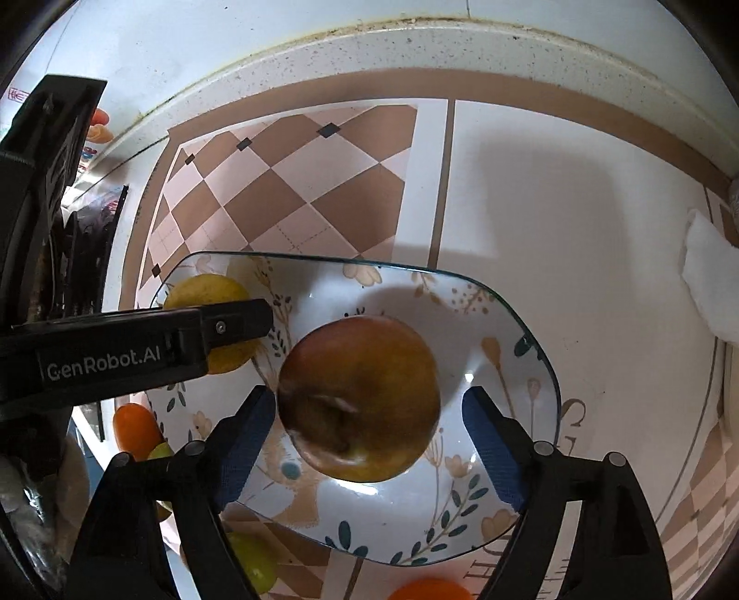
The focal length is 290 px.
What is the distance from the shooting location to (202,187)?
0.666 ft

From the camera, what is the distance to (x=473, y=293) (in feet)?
0.363

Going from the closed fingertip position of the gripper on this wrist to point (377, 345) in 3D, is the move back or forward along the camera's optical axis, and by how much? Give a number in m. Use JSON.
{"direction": "back", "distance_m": 0.040}

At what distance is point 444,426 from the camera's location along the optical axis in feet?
0.418

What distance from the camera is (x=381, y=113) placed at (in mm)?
156

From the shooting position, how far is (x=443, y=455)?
0.414ft

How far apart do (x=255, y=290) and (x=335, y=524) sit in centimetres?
14.5

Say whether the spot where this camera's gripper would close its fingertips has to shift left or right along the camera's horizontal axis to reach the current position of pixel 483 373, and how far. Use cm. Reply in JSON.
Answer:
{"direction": "right", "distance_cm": 5.2}

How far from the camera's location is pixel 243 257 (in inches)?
5.78

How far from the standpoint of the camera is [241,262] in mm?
149

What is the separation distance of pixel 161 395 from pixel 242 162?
19.6 centimetres

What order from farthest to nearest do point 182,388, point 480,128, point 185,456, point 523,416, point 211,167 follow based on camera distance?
point 211,167, point 182,388, point 480,128, point 523,416, point 185,456

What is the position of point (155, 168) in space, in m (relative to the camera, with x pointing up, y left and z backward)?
(0.176, 0.257, -0.241)

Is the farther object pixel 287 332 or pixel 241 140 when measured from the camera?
pixel 241 140

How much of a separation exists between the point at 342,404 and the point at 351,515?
101mm

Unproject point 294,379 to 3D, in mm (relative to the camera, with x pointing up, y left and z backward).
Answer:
(-22, 24, -92)

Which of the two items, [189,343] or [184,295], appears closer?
[189,343]

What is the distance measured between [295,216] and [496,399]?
0.154 meters

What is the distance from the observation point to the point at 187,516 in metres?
0.044

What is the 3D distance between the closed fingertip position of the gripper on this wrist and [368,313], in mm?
38

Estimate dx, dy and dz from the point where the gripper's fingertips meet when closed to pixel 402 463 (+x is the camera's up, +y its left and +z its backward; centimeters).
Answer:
(-1.4, -1.1, 4.3)

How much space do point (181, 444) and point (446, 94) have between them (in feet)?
1.026

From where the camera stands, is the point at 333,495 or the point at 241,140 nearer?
the point at 333,495

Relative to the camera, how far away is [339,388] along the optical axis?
0.084 m

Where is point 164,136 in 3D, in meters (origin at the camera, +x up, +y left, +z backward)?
(0.229, 0.262, -0.245)

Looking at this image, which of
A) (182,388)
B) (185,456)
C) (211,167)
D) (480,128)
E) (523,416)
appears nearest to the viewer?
(185,456)

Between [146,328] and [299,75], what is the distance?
226mm
